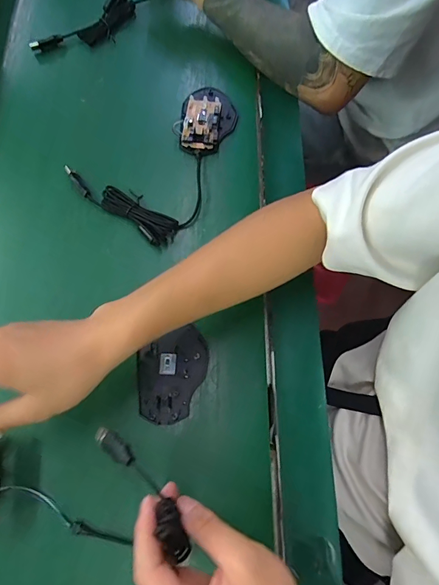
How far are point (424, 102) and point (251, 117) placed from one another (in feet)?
0.973

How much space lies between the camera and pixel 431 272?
0.313 metres

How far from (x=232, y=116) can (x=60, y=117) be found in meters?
0.239

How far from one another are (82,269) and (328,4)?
432 mm

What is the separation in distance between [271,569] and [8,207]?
47.9 centimetres

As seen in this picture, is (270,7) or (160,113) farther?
(160,113)

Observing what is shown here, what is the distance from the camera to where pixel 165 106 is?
56.4 centimetres

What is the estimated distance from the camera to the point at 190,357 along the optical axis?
16.13 inches

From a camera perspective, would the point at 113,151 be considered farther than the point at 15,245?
Yes

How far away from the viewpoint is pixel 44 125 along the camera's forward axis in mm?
533

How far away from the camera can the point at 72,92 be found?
54.9cm

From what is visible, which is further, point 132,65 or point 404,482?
point 132,65

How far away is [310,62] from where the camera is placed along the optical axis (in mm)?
484

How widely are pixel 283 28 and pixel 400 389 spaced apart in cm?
44.4

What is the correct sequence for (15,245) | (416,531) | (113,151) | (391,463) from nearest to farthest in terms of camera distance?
(416,531) < (391,463) < (15,245) < (113,151)

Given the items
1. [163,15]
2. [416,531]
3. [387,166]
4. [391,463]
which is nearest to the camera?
[387,166]

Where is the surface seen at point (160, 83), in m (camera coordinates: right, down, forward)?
(-0.087, -0.308, 0.569)

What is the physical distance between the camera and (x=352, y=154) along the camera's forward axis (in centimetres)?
74.6

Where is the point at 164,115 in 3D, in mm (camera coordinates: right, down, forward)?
(-80, -259, 563)

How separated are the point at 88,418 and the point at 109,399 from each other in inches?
1.10

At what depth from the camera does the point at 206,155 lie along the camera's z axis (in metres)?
0.505

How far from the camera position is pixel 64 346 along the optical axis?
0.294 metres

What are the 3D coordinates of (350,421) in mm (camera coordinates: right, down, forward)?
(164, 161, 483)
